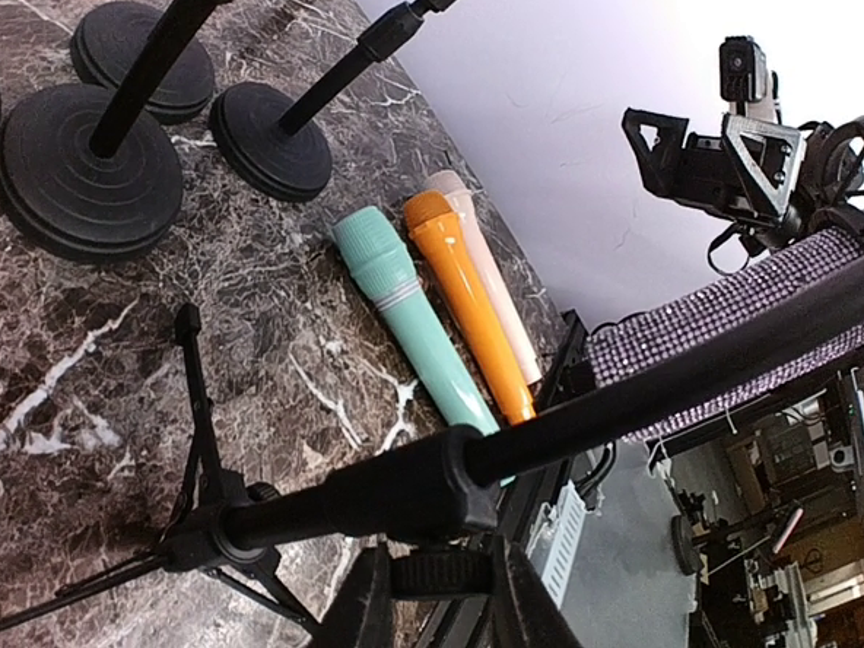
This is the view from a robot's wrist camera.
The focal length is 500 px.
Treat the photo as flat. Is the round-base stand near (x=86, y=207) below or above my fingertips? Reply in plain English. In the photo, the round-base stand near (x=86, y=207) is above the fingertips.
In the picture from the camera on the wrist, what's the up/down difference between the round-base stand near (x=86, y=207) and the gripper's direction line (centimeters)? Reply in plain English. In the wrist view, the vertical jog that puts the tool tip in line with the round-base stand near (x=86, y=207) is 4.8cm up.
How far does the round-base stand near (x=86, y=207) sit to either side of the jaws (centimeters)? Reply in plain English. Lining my fingers up with the round-base stand near (x=86, y=207) takes a sideways move of 16.5cm to the left.
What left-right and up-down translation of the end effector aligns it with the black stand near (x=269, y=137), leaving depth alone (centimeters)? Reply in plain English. You point straight at the black stand near (x=269, y=137) after moving 11.7cm to the left and 5.9cm up.
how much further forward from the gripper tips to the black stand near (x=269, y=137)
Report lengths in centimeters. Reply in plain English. Depth-wise, along the approach, the black stand near (x=269, y=137) lies in front of the fingers by 28.2cm.
